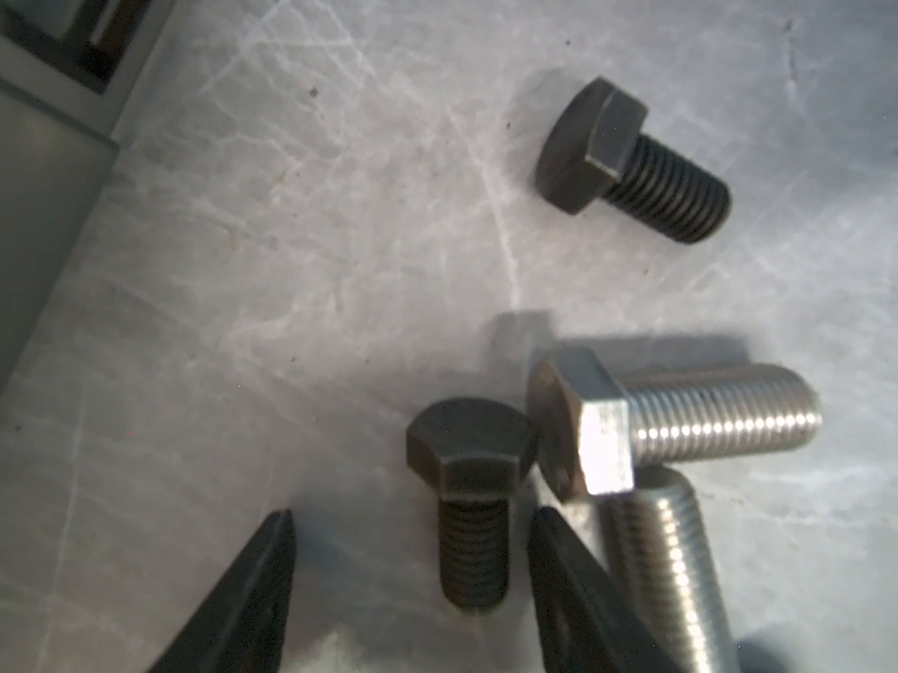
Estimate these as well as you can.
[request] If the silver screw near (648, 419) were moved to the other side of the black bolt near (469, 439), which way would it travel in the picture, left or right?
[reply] left
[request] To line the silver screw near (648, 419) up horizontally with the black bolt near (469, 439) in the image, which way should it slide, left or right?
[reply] left
